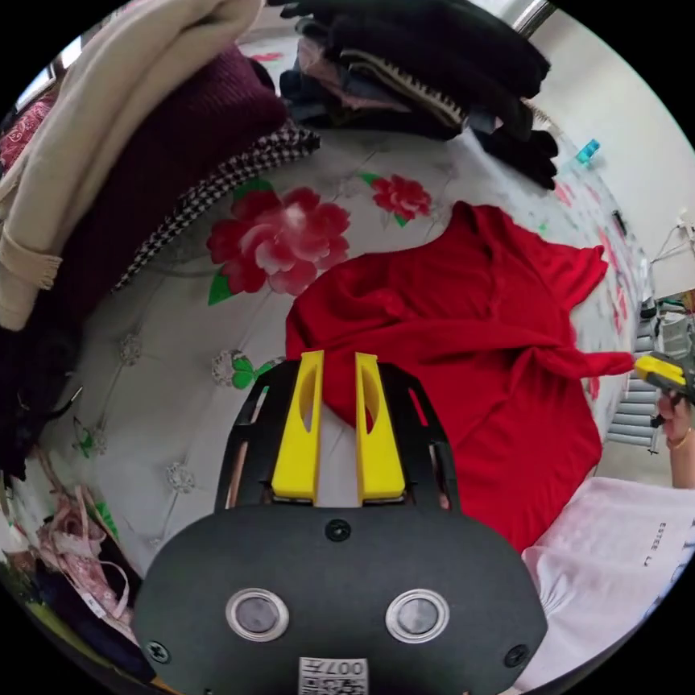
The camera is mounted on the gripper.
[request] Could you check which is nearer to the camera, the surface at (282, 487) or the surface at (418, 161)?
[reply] surface at (282, 487)
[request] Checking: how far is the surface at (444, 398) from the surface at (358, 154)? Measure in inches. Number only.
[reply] 11.7
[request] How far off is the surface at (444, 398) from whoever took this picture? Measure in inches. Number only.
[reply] 7.4
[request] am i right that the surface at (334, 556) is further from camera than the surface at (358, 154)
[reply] No.
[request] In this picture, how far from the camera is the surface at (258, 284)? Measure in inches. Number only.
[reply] 7.2
